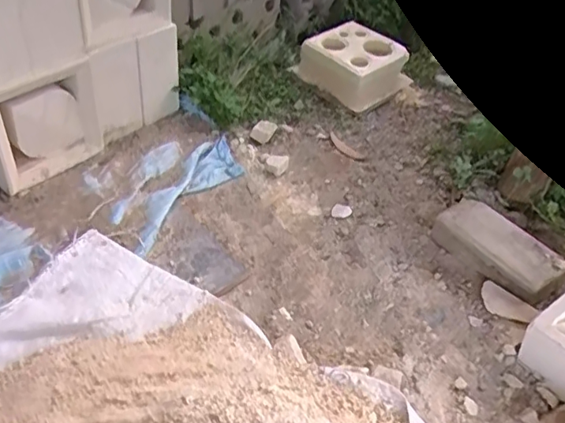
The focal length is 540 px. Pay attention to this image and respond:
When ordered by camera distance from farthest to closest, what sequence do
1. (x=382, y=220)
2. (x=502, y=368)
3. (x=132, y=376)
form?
(x=382, y=220) > (x=502, y=368) > (x=132, y=376)

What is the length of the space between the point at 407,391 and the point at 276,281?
10.71 inches

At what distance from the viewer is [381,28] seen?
1.57m

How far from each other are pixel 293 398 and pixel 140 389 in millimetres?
187

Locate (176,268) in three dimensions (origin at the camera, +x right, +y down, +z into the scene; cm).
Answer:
(-17.0, 9.2, 86.4)

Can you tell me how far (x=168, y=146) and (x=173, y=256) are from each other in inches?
12.30

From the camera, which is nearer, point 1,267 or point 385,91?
point 1,267

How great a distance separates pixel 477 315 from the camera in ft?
2.78

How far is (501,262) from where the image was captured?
86.5cm

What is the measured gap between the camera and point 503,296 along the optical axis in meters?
0.85

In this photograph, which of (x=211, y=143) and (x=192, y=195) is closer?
(x=192, y=195)

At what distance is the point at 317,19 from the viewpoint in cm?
154.2

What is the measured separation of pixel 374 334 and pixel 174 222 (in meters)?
0.39

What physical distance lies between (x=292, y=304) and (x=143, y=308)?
0.757 ft

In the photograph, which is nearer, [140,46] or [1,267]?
[1,267]

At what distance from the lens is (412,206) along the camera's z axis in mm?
1047

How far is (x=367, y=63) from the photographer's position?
4.279 feet

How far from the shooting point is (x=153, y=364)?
0.70 metres

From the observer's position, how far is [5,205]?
89.3cm

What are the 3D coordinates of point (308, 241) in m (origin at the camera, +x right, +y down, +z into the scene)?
(0.046, 0.053, 0.960)

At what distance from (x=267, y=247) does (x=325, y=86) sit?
57.7 cm

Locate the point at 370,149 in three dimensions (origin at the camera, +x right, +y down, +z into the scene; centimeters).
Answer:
(19.6, -13.8, 120.1)

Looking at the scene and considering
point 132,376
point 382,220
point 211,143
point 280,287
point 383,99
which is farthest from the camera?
point 383,99
